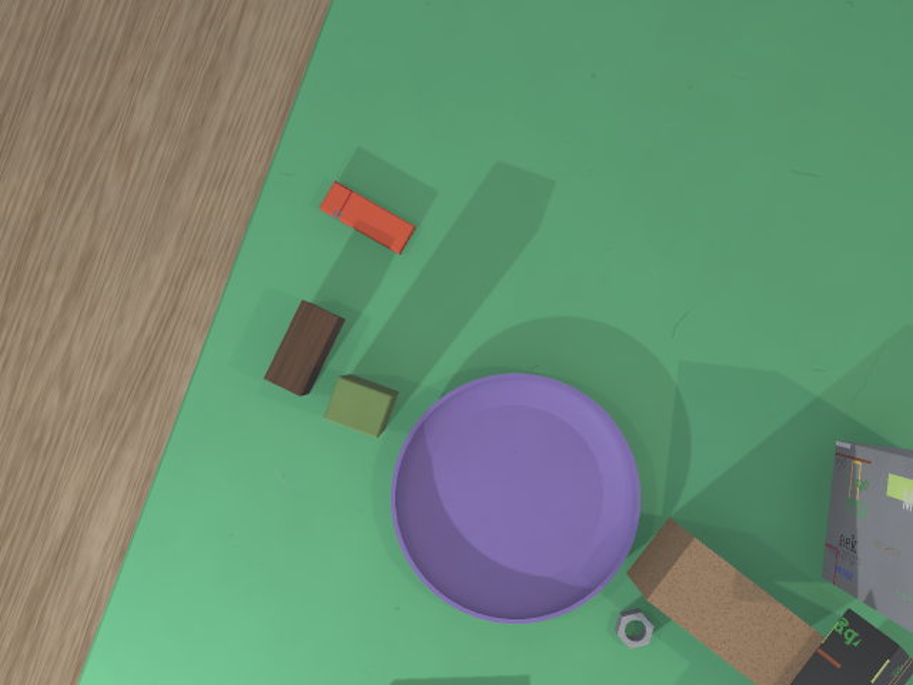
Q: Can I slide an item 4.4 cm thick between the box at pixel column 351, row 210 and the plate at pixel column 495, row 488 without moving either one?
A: Yes
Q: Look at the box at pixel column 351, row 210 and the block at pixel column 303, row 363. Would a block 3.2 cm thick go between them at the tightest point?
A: Yes
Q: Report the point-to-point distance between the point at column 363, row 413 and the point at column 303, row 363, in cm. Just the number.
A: 5.1
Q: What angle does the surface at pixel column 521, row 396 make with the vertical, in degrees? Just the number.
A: 67
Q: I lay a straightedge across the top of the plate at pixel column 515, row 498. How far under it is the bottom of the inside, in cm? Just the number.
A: 1.5
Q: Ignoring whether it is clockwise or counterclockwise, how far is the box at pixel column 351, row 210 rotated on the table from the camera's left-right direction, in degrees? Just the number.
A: 30
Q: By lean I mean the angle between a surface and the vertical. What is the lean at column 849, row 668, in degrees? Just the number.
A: 52
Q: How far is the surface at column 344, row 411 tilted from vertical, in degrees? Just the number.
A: 90
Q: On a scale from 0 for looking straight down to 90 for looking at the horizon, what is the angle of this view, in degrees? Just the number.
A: 1
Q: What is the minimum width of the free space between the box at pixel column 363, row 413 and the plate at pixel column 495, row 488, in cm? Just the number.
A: 1.3
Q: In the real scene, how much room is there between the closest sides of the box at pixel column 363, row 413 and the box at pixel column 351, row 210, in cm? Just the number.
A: 7.7
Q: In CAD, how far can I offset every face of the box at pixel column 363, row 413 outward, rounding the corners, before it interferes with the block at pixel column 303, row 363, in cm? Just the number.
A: 1.7
